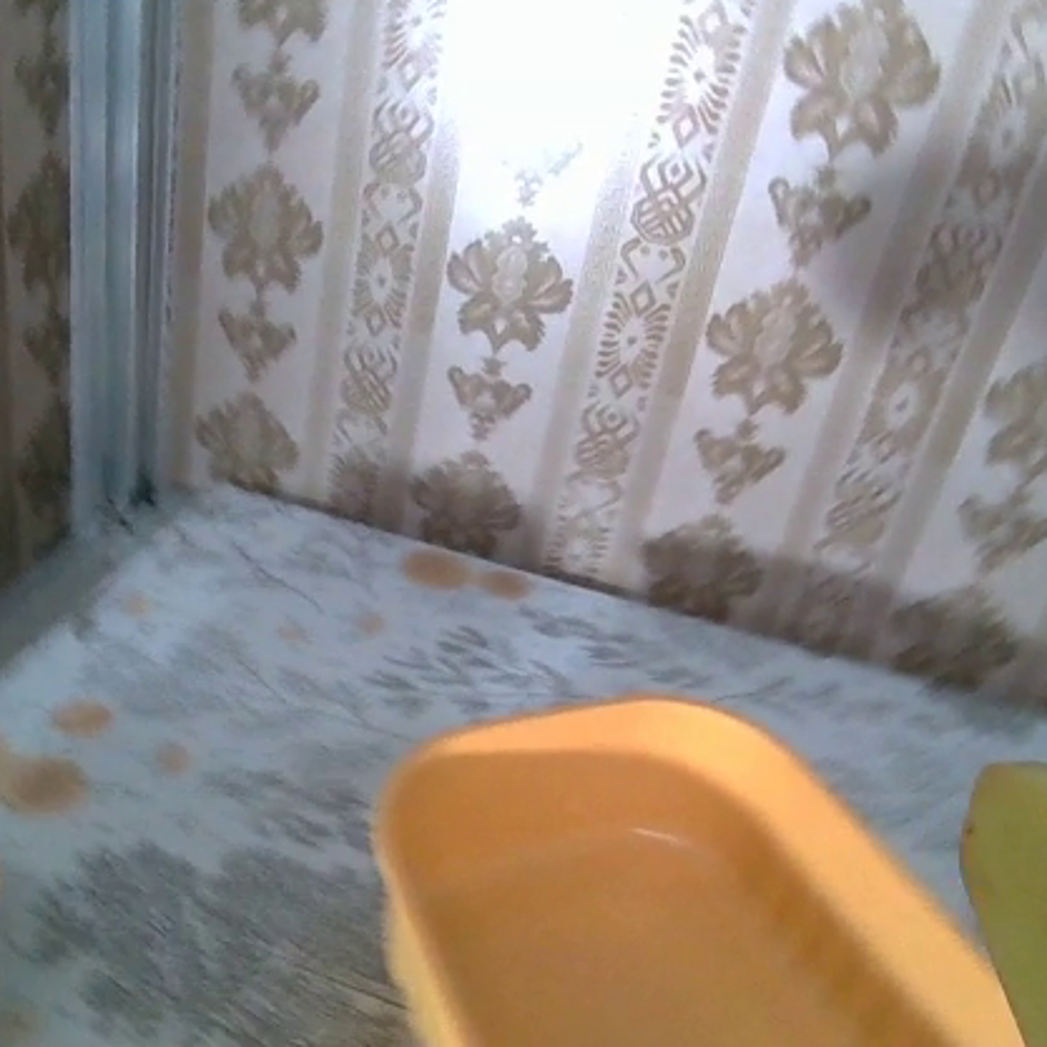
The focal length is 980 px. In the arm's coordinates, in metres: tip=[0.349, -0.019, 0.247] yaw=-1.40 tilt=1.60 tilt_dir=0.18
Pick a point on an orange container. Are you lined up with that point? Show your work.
Orange container: pixel (628, 885)
Spot straight below the gripper: below the picture
Gap right in the picture ~ 0.101 m
Gap up in the picture ~ 0.203 m
Picture right, in the arm's axes = (cos(yaw), sin(yaw)) = (cos(-1.40), sin(-1.40)) = (0.170, -0.985)
Picture up, in the arm's axes = (-sin(yaw), cos(yaw)) = (0.985, 0.170)
Move = gap right * picture right + gap up * picture up = 0.101 * (0.170, -0.985) + 0.203 * (0.985, 0.170) = (0.217, -0.065) m
Target = tip + move = (0.349, -0.019) + (0.217, -0.065) = (0.566, -0.084) m
Length of the move = sqrt(0.217**2 + (-0.065)**2) = 0.227 m
Lined up (within 0.02 m)? 0.227 >= 0.02, so no
